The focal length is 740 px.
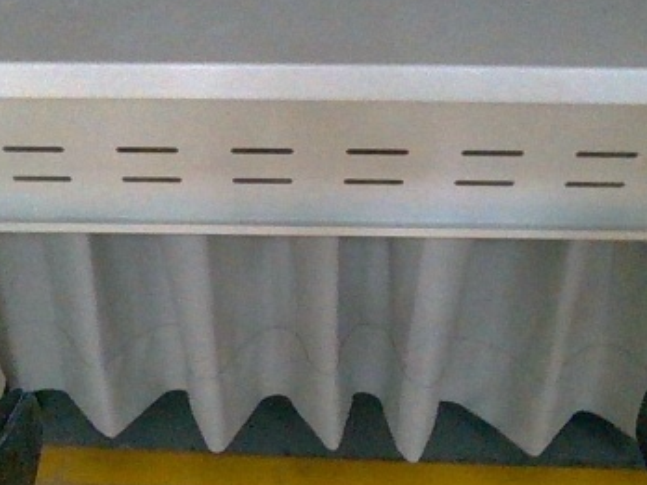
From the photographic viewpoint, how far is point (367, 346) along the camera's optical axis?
76.8 centimetres

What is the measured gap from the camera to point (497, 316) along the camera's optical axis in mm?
769

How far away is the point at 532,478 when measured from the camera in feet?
2.73

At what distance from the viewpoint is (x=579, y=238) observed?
607 mm

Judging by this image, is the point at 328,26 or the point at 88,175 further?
the point at 88,175

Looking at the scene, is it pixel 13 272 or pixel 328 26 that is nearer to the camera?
pixel 328 26

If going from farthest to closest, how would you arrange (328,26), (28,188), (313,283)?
(313,283)
(28,188)
(328,26)

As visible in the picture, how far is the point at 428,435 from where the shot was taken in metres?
0.78

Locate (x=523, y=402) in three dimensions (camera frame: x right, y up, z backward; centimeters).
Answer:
(20.3, -16.4, -77.9)

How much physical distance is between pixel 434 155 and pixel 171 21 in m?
0.23

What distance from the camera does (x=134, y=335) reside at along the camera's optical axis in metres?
0.77

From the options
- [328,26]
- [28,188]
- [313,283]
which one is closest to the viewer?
[328,26]

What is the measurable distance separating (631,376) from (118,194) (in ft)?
1.74

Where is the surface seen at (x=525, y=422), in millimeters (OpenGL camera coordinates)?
(207, -186, -785)

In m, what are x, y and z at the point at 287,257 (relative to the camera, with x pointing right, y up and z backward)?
(-0.035, -0.014, -0.702)

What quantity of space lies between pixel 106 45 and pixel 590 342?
592 millimetres

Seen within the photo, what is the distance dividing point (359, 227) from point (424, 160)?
0.08 meters

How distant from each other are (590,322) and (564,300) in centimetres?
7.1

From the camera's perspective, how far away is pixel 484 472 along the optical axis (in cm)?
83.4

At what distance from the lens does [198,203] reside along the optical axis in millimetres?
582

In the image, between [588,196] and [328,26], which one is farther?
[588,196]

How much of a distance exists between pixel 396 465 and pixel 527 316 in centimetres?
23.0

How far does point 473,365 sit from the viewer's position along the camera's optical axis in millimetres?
797
